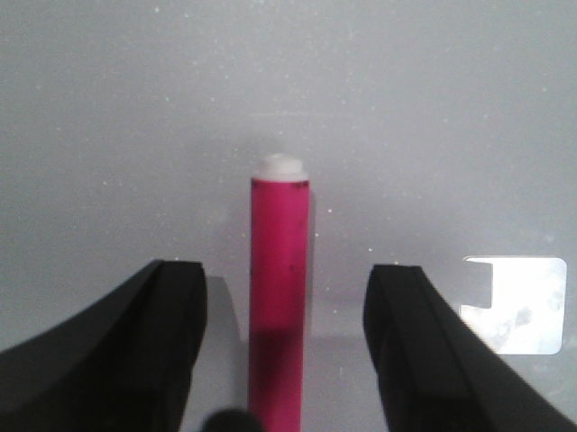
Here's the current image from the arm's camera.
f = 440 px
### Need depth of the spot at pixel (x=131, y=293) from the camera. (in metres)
0.09 m

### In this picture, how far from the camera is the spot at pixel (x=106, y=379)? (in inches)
3 in

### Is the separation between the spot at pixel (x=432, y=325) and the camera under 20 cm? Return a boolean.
True

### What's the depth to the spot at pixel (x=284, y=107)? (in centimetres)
12 cm

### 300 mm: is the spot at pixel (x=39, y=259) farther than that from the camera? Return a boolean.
False

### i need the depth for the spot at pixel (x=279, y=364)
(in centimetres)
12 cm

